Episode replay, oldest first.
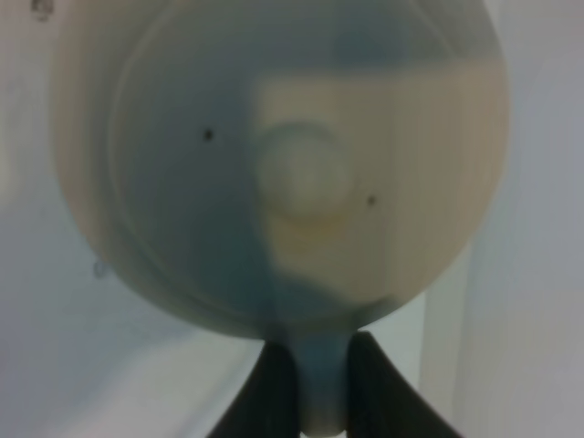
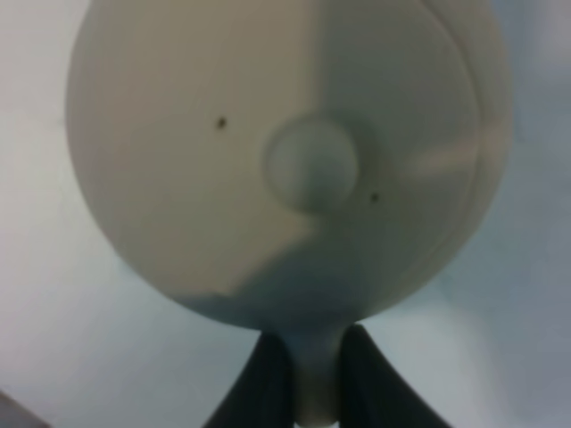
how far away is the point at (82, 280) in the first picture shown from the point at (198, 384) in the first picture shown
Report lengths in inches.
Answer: About 2.7 inches apart.
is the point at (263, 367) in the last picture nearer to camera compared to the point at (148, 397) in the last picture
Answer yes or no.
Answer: Yes
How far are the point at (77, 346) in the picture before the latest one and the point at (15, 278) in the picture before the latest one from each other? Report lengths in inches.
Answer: 1.2 inches
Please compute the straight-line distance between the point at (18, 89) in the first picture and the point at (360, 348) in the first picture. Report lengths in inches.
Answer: They're about 4.0 inches apart.
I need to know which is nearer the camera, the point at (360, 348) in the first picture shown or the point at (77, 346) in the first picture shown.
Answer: Should be the point at (360, 348) in the first picture shown.
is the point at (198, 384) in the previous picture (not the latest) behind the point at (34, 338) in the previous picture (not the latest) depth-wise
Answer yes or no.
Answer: Yes
